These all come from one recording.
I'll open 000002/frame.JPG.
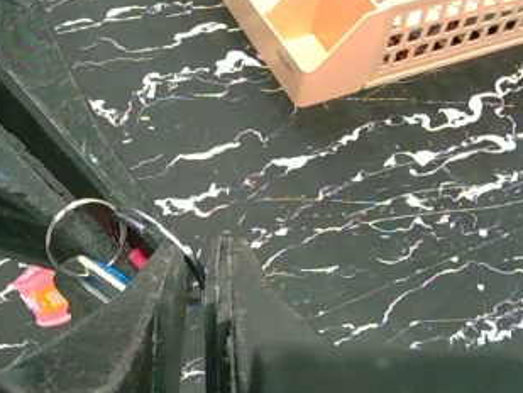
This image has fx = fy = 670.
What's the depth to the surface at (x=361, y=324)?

0.455 m

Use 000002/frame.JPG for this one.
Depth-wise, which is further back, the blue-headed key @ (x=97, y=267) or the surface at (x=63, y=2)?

The surface at (x=63, y=2)

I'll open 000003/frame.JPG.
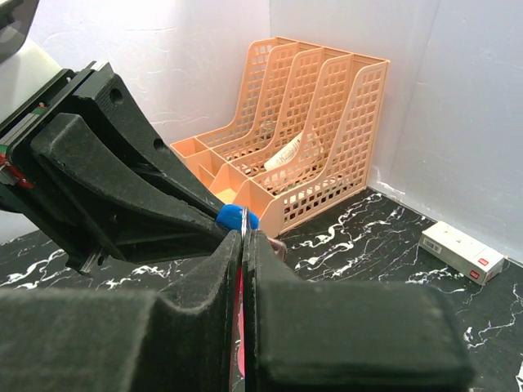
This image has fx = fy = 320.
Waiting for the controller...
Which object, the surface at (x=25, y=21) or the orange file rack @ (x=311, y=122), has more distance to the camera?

The orange file rack @ (x=311, y=122)

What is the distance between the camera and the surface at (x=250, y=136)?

0.764 m

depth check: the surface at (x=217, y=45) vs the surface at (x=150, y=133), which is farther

The surface at (x=217, y=45)

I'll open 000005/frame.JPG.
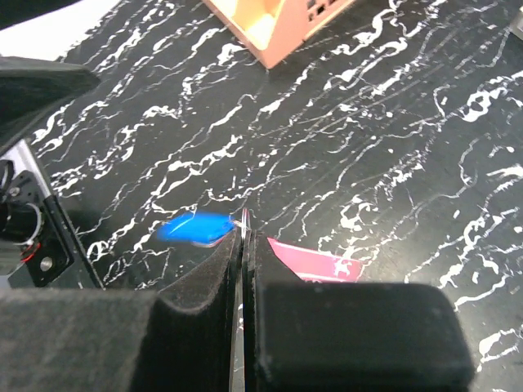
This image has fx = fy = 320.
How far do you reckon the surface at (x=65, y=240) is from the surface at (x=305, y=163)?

0.379 m

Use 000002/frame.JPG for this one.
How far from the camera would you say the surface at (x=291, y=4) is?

0.586 m

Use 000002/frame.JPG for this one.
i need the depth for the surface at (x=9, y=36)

0.136 m

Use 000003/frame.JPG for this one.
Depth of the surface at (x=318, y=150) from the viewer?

0.694 m

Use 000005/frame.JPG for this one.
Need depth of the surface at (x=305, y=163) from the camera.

0.414 m

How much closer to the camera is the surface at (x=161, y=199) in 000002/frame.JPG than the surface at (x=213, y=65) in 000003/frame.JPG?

0.262 m

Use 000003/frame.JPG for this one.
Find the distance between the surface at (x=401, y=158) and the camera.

0.671 m

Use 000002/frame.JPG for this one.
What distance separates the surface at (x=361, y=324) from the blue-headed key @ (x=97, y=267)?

0.330 m

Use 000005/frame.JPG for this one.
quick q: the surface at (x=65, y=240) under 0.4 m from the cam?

No

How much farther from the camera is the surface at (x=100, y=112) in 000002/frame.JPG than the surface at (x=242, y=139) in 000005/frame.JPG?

0.104 m

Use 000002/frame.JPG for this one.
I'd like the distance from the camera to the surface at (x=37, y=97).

0.140 m

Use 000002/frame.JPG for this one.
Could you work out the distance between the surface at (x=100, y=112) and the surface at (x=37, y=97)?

0.423 m

